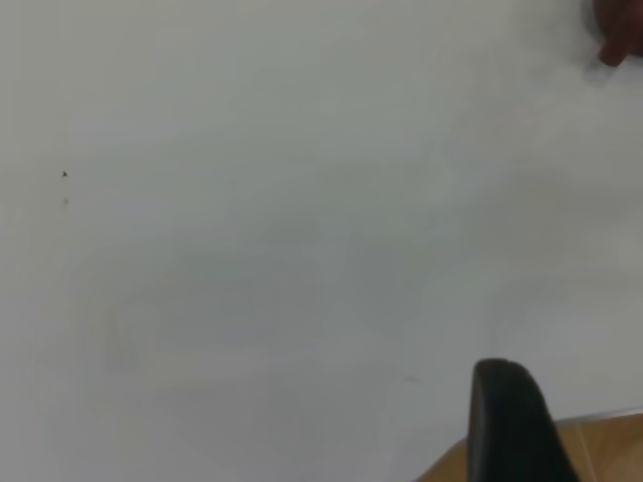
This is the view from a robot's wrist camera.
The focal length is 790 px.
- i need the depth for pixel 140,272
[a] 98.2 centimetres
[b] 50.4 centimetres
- [b] 50.4 centimetres
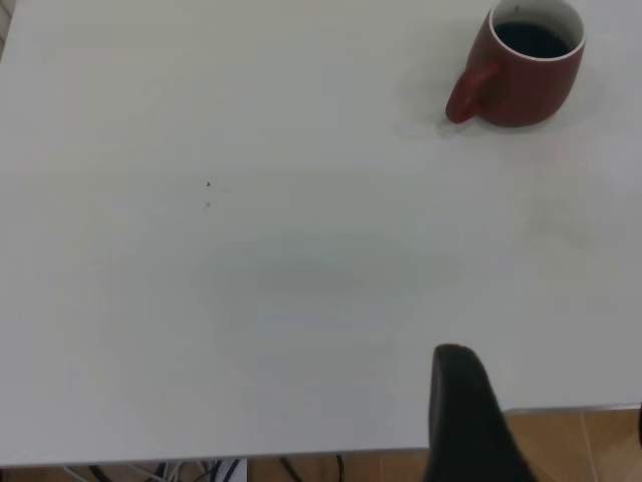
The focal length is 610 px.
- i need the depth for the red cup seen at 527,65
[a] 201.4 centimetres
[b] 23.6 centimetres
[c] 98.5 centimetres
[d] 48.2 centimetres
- [d] 48.2 centimetres
